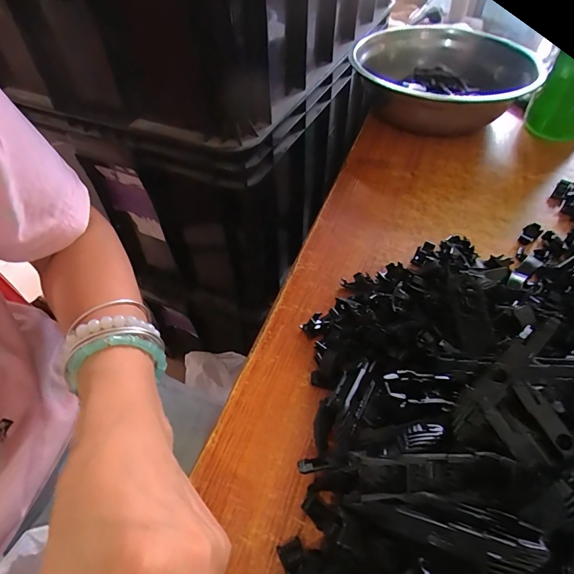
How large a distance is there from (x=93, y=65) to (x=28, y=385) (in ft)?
1.03

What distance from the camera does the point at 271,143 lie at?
0.44 metres

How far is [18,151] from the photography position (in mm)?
235

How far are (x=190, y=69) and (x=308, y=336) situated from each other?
0.27 meters

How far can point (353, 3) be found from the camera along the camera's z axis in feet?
1.77

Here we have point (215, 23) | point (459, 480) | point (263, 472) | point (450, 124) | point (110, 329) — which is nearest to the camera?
point (459, 480)

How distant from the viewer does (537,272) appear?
0.923 feet

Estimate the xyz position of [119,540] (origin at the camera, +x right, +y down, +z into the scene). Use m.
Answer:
(-0.060, 0.090, 0.137)

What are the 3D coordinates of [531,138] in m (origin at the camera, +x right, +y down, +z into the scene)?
(0.256, -0.156, 0.406)

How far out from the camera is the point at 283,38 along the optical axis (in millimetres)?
441

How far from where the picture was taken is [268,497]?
200 millimetres

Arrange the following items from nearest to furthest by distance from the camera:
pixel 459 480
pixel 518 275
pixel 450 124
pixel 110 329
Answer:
1. pixel 459 480
2. pixel 110 329
3. pixel 518 275
4. pixel 450 124

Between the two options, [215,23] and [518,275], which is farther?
[215,23]

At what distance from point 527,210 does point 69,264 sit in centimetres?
37.7

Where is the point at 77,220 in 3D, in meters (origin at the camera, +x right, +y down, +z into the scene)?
(-0.151, -0.048, 0.280)

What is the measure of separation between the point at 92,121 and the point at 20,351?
0.27 m

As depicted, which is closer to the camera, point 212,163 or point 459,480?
point 459,480

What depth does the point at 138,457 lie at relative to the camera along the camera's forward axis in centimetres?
17.4

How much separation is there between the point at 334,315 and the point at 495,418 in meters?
0.11

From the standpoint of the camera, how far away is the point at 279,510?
196 millimetres

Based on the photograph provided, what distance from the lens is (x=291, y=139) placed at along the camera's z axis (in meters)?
0.50
